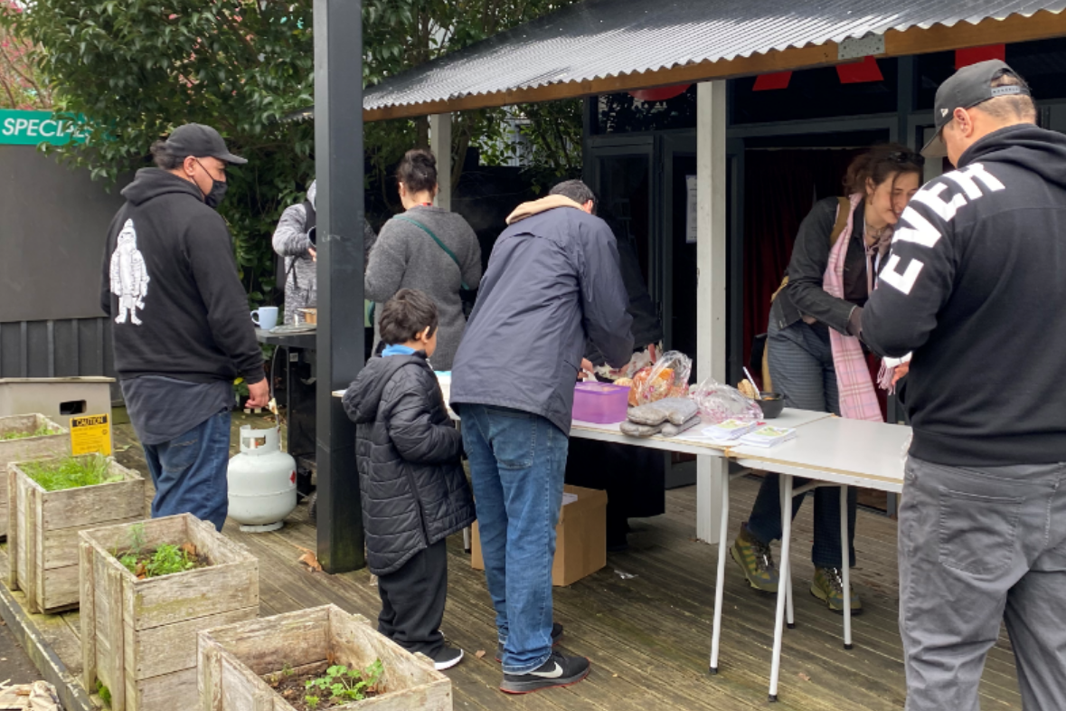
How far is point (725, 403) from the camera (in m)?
4.332
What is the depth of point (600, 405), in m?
4.211
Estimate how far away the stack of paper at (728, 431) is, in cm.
409.4
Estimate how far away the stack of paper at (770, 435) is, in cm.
396.9
